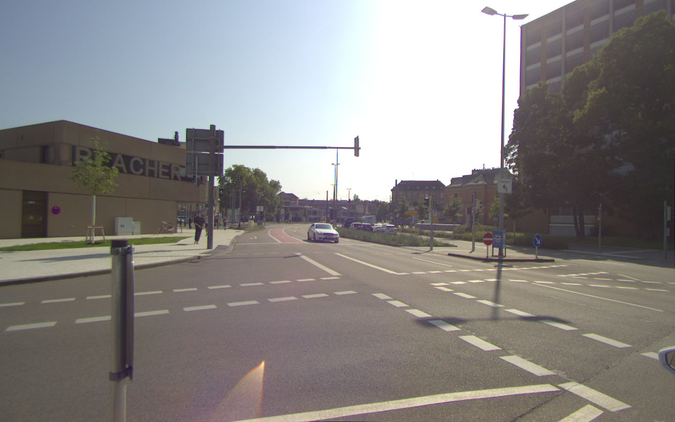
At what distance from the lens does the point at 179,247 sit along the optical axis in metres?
16.3

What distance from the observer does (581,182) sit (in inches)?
1197

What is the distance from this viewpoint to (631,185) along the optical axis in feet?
95.1

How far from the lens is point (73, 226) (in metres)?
23.7

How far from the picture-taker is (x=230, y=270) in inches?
367

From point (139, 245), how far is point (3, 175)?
11.3 metres

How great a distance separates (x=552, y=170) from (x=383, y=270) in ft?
94.8

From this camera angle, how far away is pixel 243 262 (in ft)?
36.9

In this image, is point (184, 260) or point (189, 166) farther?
point (189, 166)

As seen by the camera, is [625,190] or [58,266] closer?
[58,266]

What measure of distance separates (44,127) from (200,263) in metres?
21.3

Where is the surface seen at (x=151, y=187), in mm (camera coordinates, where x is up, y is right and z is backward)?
(2137, -15897, -29168)

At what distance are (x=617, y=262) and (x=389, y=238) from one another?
1333 cm

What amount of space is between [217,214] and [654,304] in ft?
171

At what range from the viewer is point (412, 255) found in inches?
596

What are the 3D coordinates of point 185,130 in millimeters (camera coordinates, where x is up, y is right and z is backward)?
(4144, -8061, -18039)

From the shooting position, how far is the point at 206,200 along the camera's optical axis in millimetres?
17782

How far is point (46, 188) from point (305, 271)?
22.4 meters

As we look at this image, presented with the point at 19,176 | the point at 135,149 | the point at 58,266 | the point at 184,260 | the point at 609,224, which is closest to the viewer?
the point at 58,266

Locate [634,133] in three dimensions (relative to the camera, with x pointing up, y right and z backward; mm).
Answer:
(6295, 24030, -28285)

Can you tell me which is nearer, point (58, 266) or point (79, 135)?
point (58, 266)

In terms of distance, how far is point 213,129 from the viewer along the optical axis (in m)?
18.3

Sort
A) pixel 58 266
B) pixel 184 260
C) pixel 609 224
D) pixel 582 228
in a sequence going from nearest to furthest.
pixel 58 266 → pixel 184 260 → pixel 609 224 → pixel 582 228
